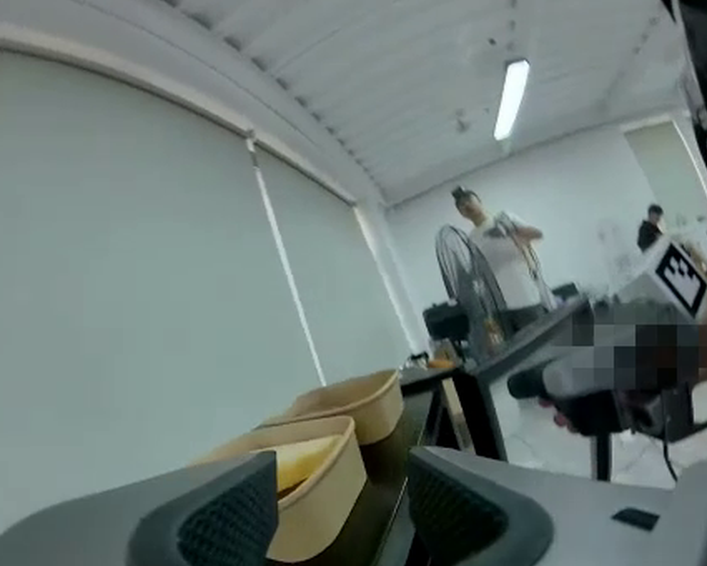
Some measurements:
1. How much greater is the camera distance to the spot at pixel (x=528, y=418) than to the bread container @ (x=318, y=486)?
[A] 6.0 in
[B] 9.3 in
B
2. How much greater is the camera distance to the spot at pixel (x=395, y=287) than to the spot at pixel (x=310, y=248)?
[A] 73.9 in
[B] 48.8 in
B
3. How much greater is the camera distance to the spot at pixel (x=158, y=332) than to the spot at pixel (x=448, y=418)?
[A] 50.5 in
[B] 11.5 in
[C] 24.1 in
B
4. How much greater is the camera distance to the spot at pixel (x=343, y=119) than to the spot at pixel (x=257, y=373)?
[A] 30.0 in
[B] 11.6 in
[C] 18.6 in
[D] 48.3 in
D
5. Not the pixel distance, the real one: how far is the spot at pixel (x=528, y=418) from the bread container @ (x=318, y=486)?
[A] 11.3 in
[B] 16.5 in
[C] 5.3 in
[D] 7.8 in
B
